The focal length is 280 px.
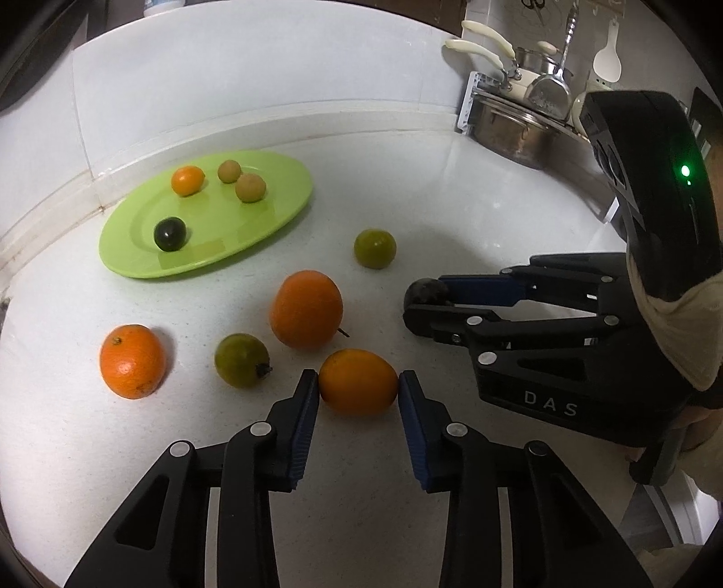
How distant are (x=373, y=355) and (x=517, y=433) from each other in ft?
0.322

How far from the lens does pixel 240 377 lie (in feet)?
0.386

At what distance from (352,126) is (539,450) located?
1.621 feet

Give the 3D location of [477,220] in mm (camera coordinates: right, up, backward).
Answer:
(125, 90, -263)

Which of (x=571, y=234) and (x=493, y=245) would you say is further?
(x=571, y=234)

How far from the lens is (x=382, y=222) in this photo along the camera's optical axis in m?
0.238

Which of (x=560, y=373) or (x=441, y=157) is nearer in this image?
(x=560, y=373)

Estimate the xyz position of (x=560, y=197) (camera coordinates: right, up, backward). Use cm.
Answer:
(37.2, 20.2, -38.3)

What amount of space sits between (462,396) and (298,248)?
6.02 inches

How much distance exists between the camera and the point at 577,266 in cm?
12.0

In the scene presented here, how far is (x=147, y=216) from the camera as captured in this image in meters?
0.213

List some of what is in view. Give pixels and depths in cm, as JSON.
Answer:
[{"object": "green fruit", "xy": [242, 361], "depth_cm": 11.7}, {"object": "plate", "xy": [271, 217], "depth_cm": 20.0}, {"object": "orange", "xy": [358, 382], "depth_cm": 10.7}, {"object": "counter", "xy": [452, 190], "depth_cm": 30.3}]

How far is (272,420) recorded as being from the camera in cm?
8.3

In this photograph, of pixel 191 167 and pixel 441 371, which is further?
pixel 191 167

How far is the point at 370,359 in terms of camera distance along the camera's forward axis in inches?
4.49

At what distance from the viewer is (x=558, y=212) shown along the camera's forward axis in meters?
0.331

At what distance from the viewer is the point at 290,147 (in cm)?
35.0

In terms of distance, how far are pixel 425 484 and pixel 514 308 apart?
16.7 cm
